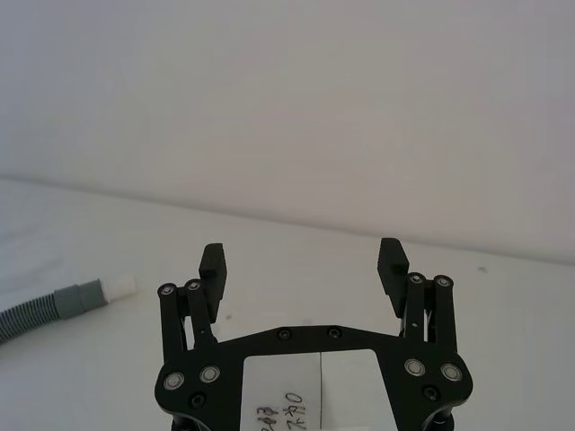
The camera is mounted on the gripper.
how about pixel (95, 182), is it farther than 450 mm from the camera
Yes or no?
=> Yes
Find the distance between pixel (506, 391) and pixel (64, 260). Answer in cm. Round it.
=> Roughly 50 cm in a straight line.
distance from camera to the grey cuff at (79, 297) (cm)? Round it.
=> Approximately 35 cm.
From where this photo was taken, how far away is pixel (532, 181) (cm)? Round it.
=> Around 43 cm.
